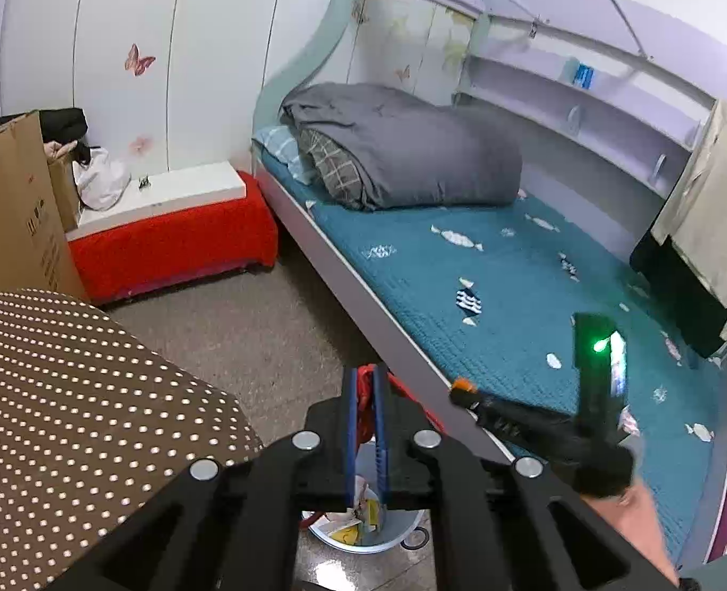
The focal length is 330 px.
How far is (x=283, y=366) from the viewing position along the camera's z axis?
3.347ft

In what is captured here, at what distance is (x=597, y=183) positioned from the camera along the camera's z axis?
1.149 metres

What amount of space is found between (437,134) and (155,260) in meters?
1.066

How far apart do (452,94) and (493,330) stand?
61.00 inches

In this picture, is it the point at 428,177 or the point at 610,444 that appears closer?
the point at 610,444

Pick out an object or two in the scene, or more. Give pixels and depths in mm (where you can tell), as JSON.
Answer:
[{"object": "brown dotted cloth", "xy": [38, 390]}, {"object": "red string", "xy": [364, 394]}, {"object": "teal cover", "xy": [517, 309], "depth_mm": 753}, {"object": "grey duvet", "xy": [400, 149], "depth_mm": 912}, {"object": "red bench", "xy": [171, 246], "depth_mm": 995}]

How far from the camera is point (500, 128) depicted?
1.120 m

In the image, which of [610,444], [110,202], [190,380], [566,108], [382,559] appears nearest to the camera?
[610,444]

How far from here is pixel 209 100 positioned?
40.52 inches

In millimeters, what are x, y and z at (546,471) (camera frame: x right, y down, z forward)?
(42, 41, 59)

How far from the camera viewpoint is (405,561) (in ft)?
2.032

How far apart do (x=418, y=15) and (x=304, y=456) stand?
179.8 cm

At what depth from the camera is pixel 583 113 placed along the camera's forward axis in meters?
1.044

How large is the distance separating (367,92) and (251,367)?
1.161m

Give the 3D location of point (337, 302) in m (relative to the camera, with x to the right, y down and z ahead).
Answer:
(-0.101, 0.027, 1.279)

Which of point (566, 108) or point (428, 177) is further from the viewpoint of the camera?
point (566, 108)

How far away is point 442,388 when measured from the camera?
0.601 meters

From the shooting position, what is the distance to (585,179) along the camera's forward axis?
1194mm
